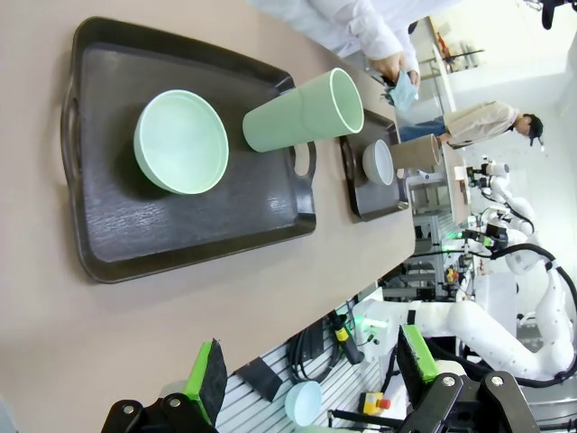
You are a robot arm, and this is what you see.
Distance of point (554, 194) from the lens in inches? 131.3 inches
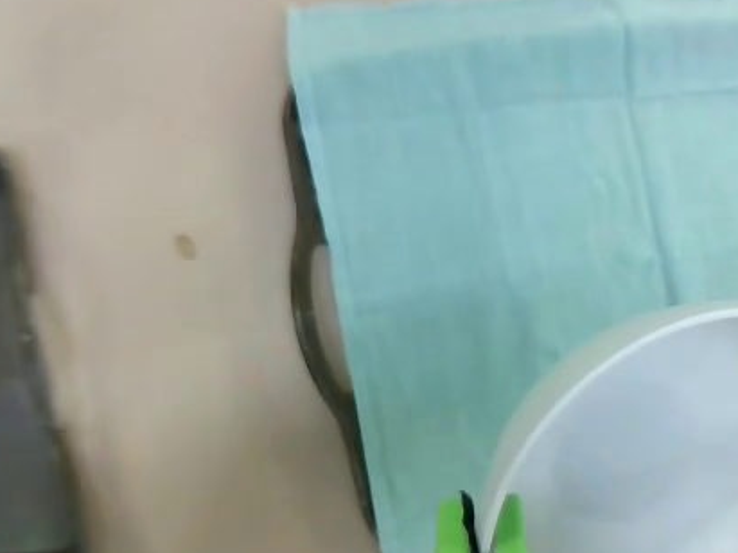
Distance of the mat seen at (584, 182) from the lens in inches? 15.3 inches
